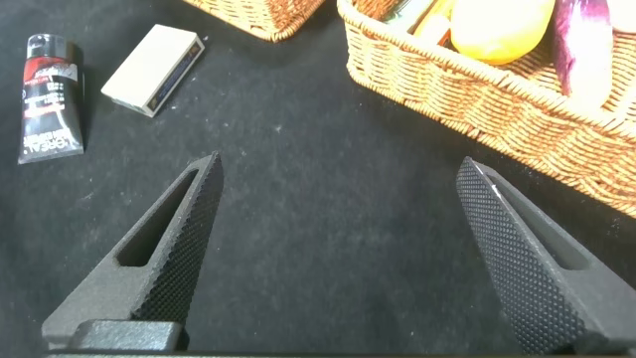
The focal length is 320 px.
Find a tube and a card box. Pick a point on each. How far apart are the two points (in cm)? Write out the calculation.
Tube: at (48, 100), depth: about 31.4 cm
Card box: at (155, 67), depth: about 31.5 cm
Difference in the image plane: about 11.1 cm
Depth difference = 31.5 - 31.4 = 0.1 cm
Distance = sqrt(difference in the image plane^2 + depth difference^2) = sqrt(11.1^2 + 0.1^2) = 11.1 cm
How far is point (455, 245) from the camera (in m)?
0.213
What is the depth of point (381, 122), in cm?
26.2
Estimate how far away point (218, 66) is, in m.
0.325
